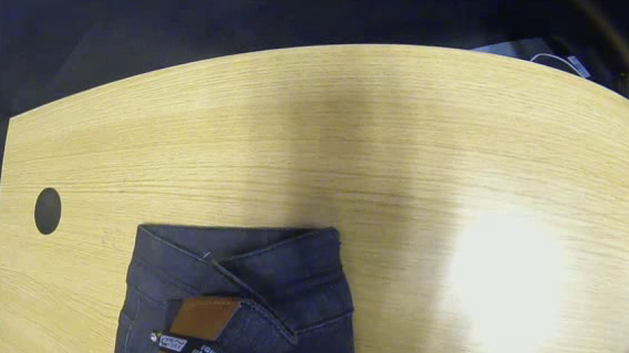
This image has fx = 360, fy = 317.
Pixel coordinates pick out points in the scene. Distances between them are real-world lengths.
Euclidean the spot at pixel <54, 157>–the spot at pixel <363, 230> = 12.7 inches
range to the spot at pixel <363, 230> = 8.4 inches
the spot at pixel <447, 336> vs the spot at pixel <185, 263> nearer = the spot at pixel <447, 336>
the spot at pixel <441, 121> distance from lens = 8.5 inches
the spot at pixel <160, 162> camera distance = 10.4 inches
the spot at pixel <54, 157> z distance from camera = 12.2 inches
